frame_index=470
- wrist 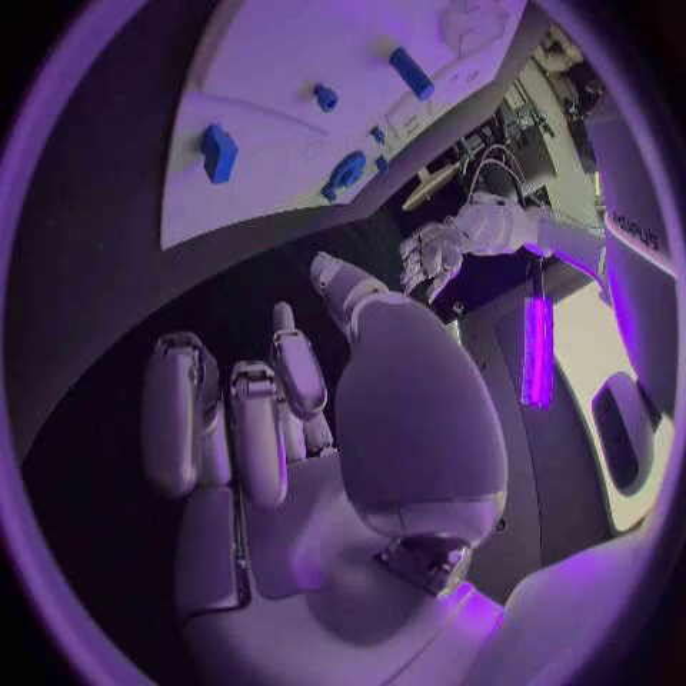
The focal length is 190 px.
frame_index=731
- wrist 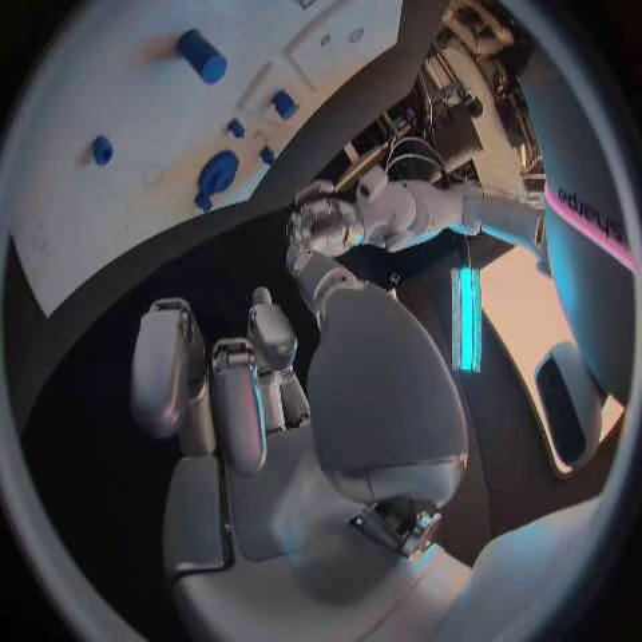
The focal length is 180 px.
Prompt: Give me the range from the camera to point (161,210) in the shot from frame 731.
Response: around 6.2 inches

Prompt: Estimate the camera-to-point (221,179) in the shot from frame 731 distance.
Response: around 7.8 inches

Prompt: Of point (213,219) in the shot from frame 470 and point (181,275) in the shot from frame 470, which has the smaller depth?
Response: point (213,219) in the shot from frame 470

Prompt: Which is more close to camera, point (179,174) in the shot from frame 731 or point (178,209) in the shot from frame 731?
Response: point (179,174) in the shot from frame 731

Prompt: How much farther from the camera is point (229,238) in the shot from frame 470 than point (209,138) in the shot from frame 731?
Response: 2.7 inches

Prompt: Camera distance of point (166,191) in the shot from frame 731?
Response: around 5.7 inches

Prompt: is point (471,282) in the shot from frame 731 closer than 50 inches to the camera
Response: yes

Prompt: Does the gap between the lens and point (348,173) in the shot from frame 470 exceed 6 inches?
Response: yes

